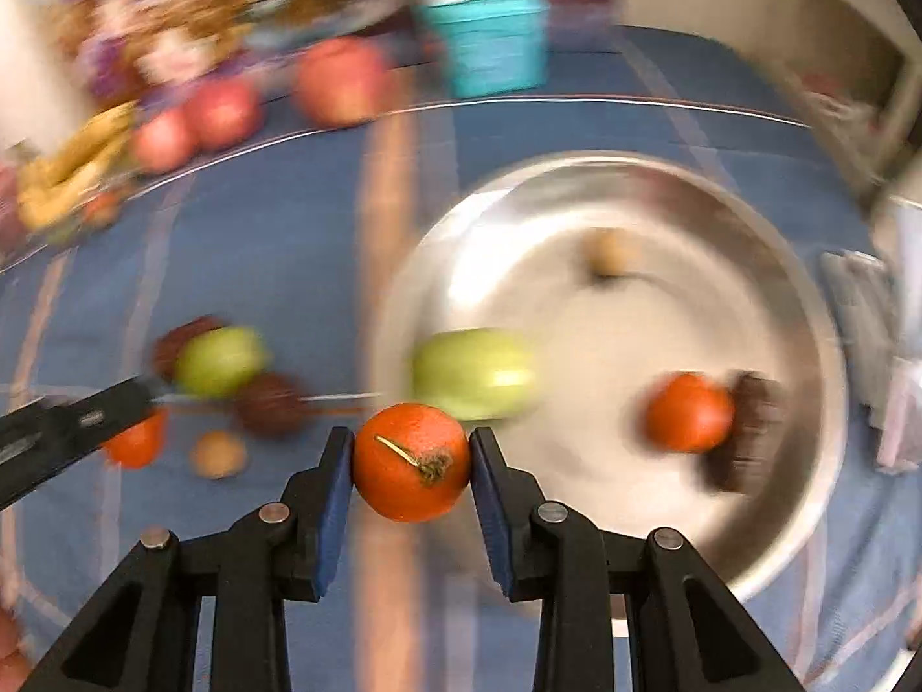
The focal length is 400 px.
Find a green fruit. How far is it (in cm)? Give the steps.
Location: (479, 375)
Endpoints: (413, 380), (536, 369)
Apparent size = sqrt((536 - 413)^2 + (380 - 369)^2) = 123 px
Real size ≈ 4.9 cm
Distance = focal length * real size / apparent size = 400 * 4.9 / 123 = 15.9 cm
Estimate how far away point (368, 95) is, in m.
0.250
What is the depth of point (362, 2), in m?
0.252
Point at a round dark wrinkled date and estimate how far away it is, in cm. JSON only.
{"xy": [169, 345], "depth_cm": 20.1}
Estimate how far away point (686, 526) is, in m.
0.130
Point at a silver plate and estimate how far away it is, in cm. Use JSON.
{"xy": [727, 302], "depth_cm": 16.2}
